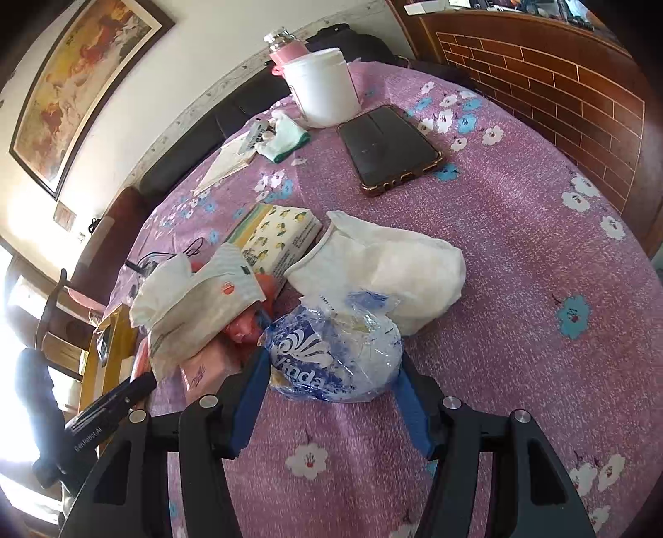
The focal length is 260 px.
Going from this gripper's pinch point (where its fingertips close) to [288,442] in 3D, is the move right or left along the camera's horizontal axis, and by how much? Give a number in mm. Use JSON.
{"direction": "left", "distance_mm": 25}

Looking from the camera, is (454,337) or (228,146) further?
(228,146)

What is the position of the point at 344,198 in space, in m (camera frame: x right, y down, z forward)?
(0.015, -0.075, 0.211)

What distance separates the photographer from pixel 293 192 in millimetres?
256

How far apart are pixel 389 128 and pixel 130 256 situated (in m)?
0.759

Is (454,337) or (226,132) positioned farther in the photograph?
(226,132)

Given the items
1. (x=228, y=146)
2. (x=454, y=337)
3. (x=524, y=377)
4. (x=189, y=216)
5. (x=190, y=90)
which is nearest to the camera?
(x=524, y=377)

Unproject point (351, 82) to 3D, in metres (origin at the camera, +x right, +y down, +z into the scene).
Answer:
(0.031, -0.268, 0.256)

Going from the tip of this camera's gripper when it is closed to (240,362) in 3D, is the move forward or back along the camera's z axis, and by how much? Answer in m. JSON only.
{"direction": "forward", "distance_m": 0.043}

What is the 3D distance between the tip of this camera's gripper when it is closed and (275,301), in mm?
78

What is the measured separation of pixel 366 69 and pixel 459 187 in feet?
0.947

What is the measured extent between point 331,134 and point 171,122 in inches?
66.41

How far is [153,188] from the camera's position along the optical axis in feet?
4.454

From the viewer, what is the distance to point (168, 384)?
0.707 ft

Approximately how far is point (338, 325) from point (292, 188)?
20.2 centimetres

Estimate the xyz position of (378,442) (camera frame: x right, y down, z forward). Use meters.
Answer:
(0.025, 0.079, 0.109)

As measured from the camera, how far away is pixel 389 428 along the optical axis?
0.362 feet

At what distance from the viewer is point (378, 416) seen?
0.382 feet

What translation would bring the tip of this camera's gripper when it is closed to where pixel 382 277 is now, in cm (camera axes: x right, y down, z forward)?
(2.8, -4.1, 0.5)

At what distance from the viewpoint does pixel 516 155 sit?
0.415 feet

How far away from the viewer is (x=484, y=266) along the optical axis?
0.124 m

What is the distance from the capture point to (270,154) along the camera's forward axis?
1.037 feet

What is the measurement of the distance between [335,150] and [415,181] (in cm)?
12.5

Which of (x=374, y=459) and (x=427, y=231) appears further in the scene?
(x=427, y=231)

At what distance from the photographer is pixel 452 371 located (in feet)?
0.358

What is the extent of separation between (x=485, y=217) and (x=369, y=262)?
0.274 feet

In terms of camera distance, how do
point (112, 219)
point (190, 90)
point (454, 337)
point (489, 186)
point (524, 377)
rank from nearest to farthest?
point (524, 377), point (454, 337), point (489, 186), point (190, 90), point (112, 219)
